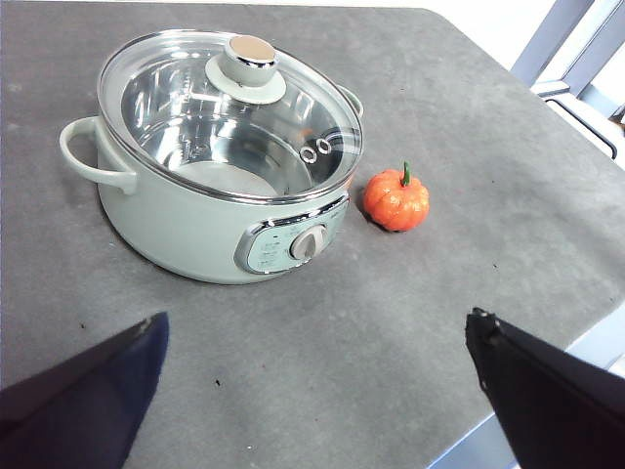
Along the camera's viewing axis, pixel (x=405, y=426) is forty-one centimetres out.
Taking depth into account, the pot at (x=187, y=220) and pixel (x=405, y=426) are twenty-seven centimetres apart.
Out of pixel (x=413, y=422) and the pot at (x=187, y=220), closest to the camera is the pot at (x=187, y=220).
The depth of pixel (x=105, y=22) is sixty-seven centimetres.
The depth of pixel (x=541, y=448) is ten centimetres.
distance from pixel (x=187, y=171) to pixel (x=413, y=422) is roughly thirty-six centimetres
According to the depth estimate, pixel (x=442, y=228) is sixty-one centimetres from the camera.
